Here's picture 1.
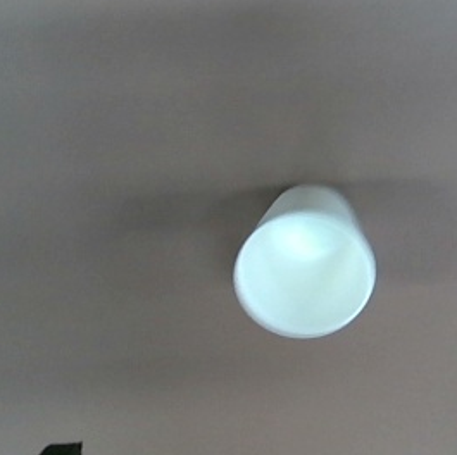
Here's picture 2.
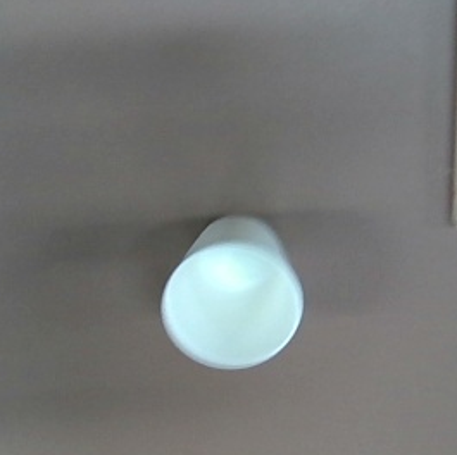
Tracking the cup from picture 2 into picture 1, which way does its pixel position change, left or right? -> Right
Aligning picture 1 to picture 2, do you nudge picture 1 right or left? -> Left
